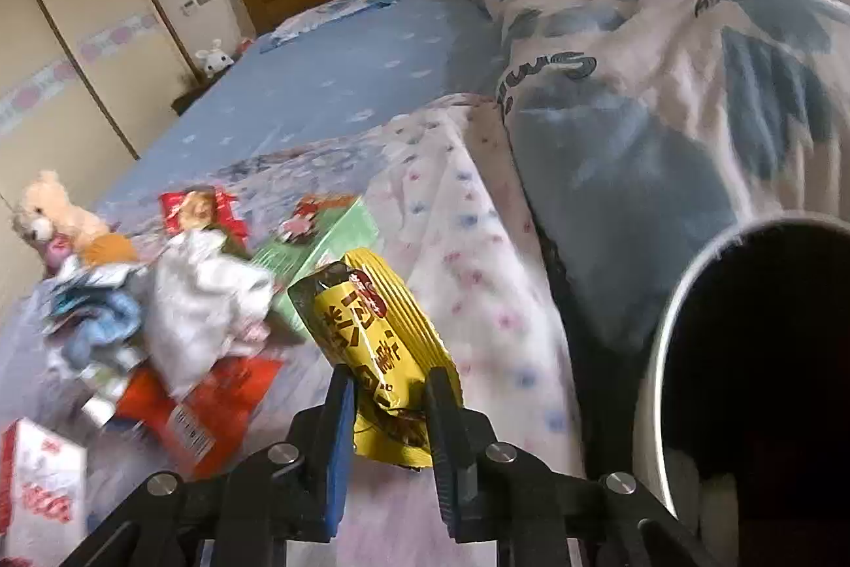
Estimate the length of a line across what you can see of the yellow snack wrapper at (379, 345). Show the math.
True size ≈ 7.2 cm
Opposite edges: (341, 256), (430, 466)
Size in the image = √((430 - 341)² + (466 - 256)²) = 228 px
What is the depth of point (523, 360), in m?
0.157
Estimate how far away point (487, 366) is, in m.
0.161
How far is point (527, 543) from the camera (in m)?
0.052
